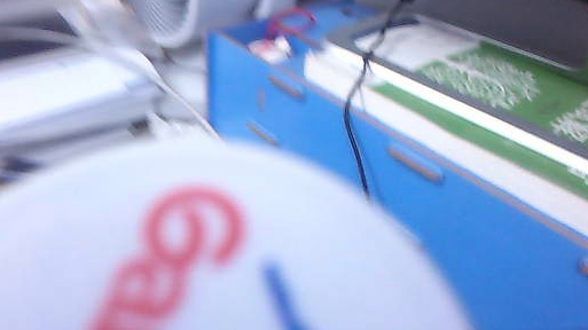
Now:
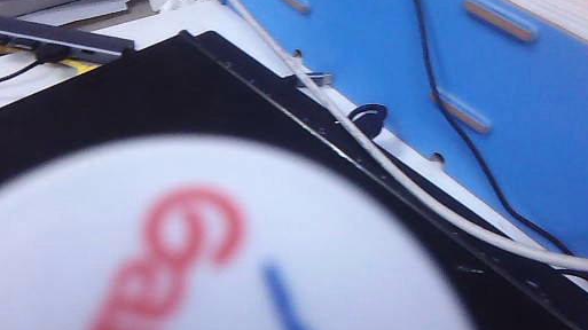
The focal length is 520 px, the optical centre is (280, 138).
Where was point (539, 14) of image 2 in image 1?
[446, 158]
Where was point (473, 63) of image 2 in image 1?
[403, 195]
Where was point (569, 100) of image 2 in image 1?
[473, 228]
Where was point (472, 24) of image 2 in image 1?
[398, 165]
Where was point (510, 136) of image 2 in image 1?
[437, 255]
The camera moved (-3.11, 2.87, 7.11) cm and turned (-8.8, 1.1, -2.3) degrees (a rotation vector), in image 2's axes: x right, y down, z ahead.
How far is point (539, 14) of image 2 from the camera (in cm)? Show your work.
Match in image 1: (446, 158)
Lens distortion: small
Without the rotation = (446, 158) rotated by (8.8, -1.1, 2.3) degrees = (437, 84)
Parallax in x = 437 - 539 = -102 px
Pixels from centre = 437 - 280 = 157 px
Depth = (focal length × move right - pixels from centre × move ahead) / parallax = (520 × (-3.11) - 157 × 7.11) / (-102) = (-1617.2 - 1116.27) / (-102) = -2733.47 / (-102) = 26.8 cm
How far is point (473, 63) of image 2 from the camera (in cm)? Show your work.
Match in image 1: (403, 195)
Lens distortion: small
Without the rotation = (403, 195) rotated by (8.8, -1.1, 2.3) degrees = (391, 119)
Parallax in x = 391 - 473 = -82 px
Pixels from centre = 391 - 280 = 111 px
Depth = (focal length × move right - pixels from centre × move ahead) / parallax = (520 × (-3.11) - 111 × 7.11) / (-82) = (-1617.2 - 789.21) / (-82) = -2406.41 / (-82) = 29.3 cm
